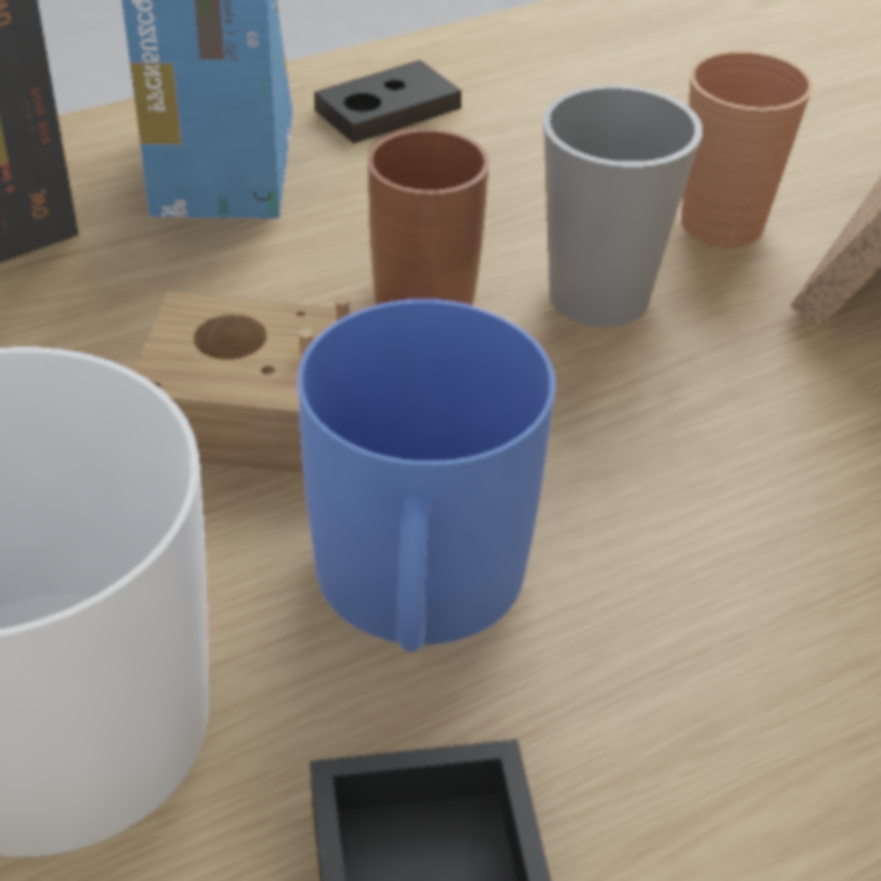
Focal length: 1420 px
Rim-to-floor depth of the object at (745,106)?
about 8.0cm
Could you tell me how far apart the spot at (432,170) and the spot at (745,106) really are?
about 18.5cm
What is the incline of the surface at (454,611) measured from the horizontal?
about 86 deg
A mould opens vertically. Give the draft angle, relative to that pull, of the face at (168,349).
about 90 deg
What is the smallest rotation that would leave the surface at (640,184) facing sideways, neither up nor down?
about 7 deg
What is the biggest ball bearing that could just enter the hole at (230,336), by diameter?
about 3.5cm
